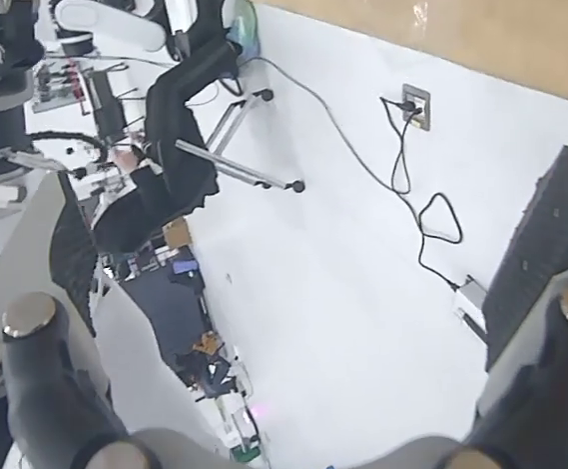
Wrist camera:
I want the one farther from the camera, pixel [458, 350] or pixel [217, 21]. pixel [217, 21]
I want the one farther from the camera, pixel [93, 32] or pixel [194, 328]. pixel [194, 328]
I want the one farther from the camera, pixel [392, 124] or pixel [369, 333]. pixel [369, 333]
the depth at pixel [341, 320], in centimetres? 247
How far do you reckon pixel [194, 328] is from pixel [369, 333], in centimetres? 344
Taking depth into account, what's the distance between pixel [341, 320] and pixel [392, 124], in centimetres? 124
